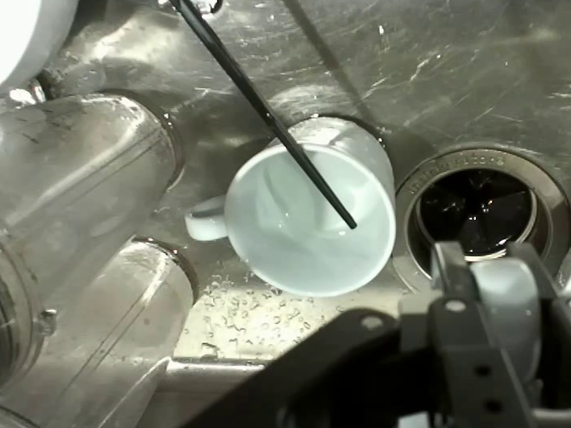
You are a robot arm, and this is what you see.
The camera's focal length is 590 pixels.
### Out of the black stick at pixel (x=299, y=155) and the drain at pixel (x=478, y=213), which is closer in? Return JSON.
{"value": "black stick"}

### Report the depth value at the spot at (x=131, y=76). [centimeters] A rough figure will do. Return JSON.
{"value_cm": 37}

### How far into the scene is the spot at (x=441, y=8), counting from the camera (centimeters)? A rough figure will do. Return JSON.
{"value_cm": 30}

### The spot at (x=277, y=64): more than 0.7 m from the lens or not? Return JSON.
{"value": false}

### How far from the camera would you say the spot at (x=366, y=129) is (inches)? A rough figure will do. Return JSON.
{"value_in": 14}

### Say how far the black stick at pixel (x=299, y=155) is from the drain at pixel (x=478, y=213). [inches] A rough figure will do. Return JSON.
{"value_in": 6}

